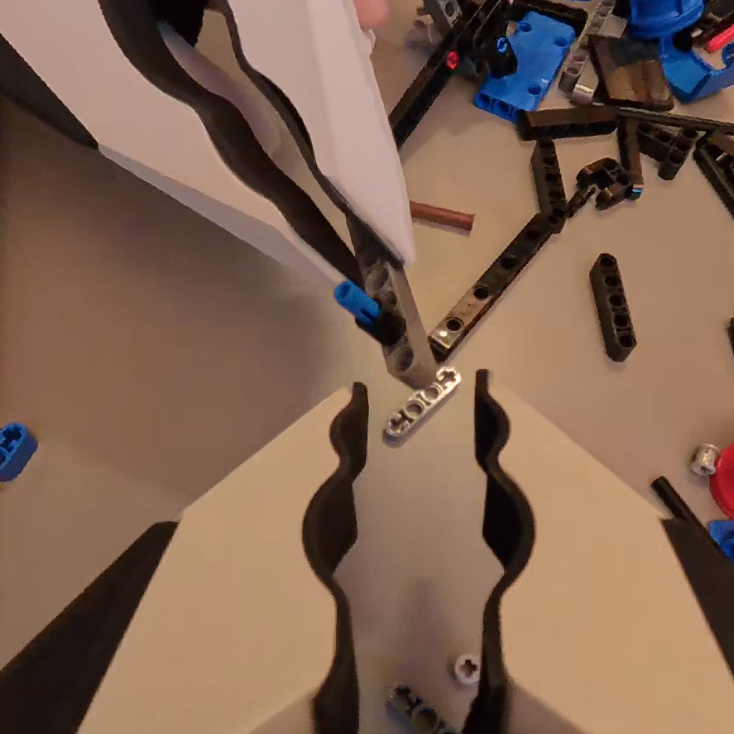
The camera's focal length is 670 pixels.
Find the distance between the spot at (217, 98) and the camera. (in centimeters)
Looks like 15.3 cm.
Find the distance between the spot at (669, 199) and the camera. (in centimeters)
Looks like 25.9 cm.
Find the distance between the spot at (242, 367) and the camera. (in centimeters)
Looks like 21.5 cm.
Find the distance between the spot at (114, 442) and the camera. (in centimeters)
Looks like 20.1 cm.
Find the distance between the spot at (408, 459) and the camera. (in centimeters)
Looks like 20.0 cm.
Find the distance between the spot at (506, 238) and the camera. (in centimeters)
Looks like 24.6 cm.
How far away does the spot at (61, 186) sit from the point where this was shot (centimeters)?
About 24.9 cm.
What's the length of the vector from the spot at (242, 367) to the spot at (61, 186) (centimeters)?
Looks like 9.4 cm.
